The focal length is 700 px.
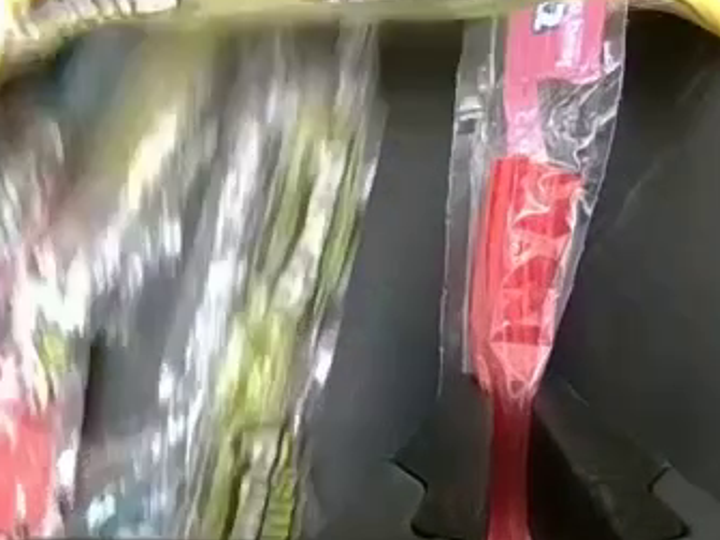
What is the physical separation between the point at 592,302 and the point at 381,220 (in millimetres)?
42

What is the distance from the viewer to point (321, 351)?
124 millimetres

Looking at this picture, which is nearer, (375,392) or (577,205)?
(577,205)

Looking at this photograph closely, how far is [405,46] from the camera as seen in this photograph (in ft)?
0.413

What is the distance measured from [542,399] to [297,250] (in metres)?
0.052

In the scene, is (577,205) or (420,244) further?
(420,244)

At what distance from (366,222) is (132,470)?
5.7 cm

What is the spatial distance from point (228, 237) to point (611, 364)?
0.072m

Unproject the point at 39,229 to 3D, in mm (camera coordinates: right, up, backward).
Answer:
(-54, 7, -126)

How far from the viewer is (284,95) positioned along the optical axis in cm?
12.4

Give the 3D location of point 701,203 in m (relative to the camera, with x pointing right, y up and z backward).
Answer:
(0.065, 0.013, -0.125)

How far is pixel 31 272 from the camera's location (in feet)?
0.413

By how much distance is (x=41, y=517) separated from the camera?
0.119 m

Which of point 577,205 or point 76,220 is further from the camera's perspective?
point 76,220

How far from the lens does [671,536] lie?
0.186 ft

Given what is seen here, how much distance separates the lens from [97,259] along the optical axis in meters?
0.125

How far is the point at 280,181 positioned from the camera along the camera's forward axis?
12.4 centimetres

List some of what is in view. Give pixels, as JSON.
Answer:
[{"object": "red clear-wrapped stick", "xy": [525, 222]}]
